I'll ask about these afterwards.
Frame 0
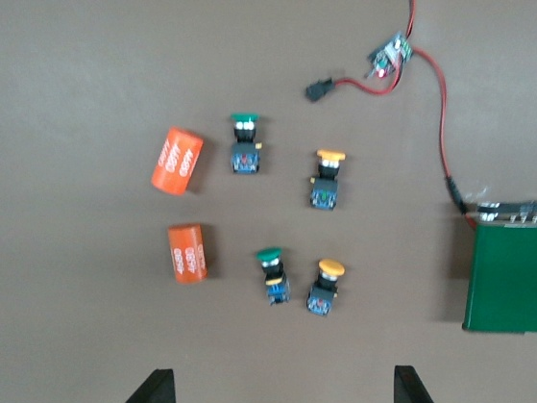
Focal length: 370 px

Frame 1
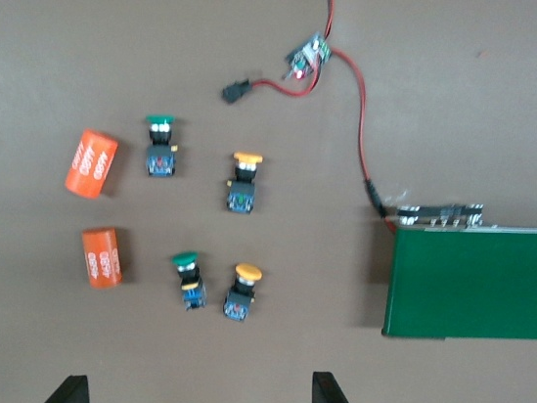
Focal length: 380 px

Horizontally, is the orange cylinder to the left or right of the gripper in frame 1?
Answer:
left
